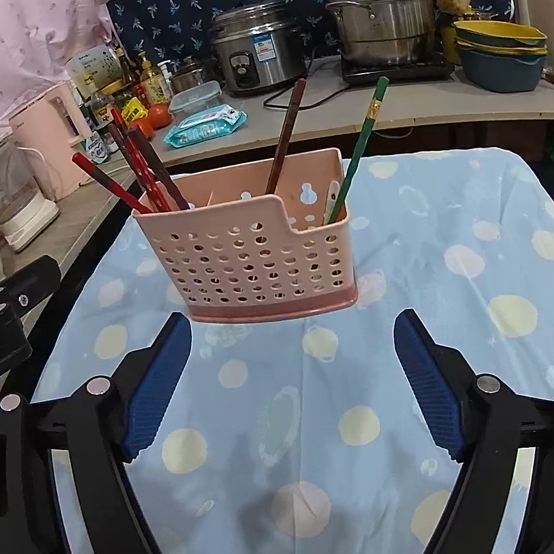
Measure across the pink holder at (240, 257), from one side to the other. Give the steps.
Real span ~ 15.8 cm
Edge pixels: (233, 166), (260, 321)
Span in pixels = sqrt((260 - 233)**2 + (321 - 166)**2) = 157 px
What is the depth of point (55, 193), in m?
0.635
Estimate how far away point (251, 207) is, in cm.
25.3
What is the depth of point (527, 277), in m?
0.291
